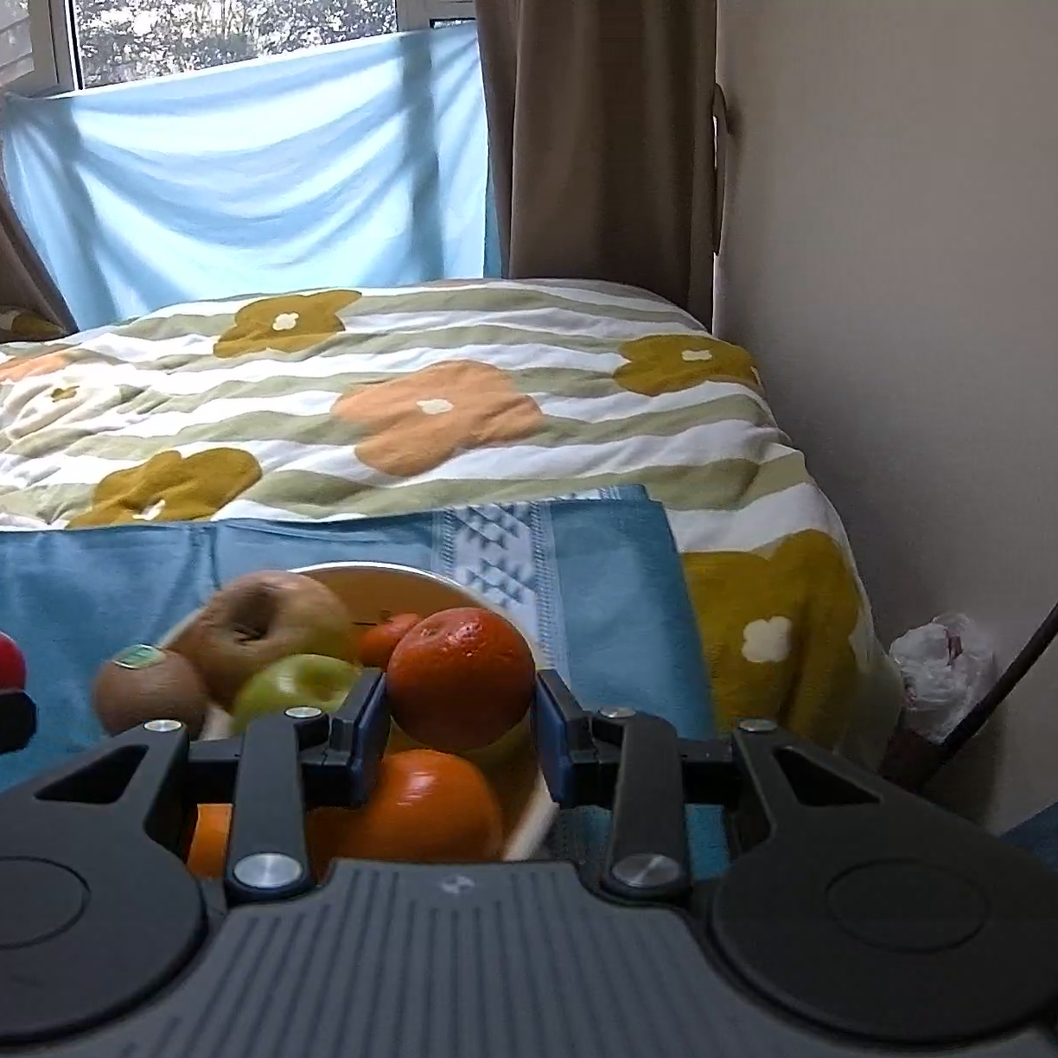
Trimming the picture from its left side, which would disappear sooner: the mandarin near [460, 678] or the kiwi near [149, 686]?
The kiwi
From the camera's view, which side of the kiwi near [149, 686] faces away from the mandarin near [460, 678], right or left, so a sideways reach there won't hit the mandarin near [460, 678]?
Left
